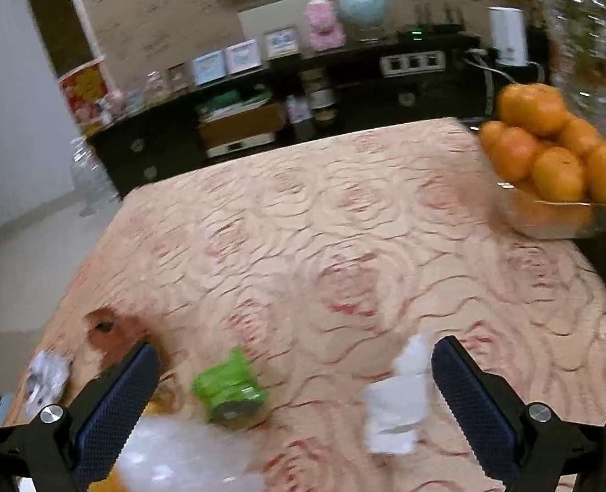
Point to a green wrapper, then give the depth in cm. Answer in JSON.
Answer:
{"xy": [233, 388], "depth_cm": 22.2}

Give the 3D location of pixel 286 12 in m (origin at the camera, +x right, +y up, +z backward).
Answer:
(-0.073, 1.092, -1.314)

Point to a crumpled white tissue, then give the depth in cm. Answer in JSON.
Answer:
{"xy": [399, 410], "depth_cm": 19.2}

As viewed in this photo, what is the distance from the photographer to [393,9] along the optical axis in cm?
128.6

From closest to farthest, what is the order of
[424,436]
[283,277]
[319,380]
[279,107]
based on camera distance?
[424,436], [319,380], [283,277], [279,107]

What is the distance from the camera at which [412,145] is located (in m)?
0.481

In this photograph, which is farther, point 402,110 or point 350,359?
point 402,110

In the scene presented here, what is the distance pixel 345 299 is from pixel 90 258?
16.28 inches

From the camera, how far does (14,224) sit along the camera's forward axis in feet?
6.835

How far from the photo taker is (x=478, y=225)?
31.5 cm

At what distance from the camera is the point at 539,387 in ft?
0.582

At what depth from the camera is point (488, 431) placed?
67mm

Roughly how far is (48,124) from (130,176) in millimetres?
990

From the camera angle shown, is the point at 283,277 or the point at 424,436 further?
the point at 283,277

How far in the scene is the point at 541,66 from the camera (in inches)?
37.92

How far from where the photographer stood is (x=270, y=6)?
50.98 inches

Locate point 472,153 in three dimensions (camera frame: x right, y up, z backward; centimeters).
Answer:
(23.8, 13.1, -42.3)

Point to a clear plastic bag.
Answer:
[189, 477]

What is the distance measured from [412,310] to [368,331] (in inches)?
1.60

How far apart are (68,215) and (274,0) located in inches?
69.38
